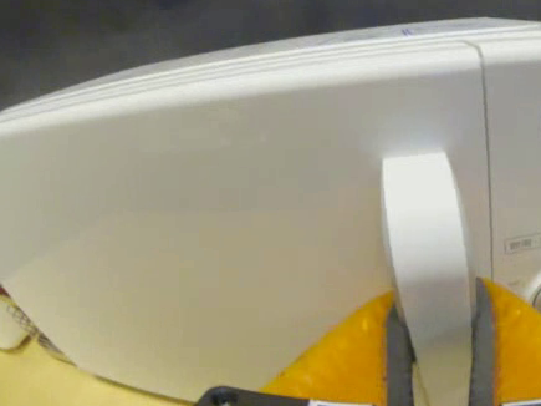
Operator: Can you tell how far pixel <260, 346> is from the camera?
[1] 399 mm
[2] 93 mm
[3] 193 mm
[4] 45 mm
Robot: 3
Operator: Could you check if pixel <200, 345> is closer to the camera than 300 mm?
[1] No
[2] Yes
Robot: 2
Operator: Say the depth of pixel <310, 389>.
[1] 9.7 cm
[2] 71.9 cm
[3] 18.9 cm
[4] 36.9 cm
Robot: 1
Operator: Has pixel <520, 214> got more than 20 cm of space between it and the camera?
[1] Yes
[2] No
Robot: 2
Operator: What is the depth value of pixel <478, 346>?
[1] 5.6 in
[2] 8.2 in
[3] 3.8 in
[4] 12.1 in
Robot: 3
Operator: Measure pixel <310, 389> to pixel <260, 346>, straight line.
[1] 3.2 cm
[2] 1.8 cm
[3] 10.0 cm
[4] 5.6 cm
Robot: 3
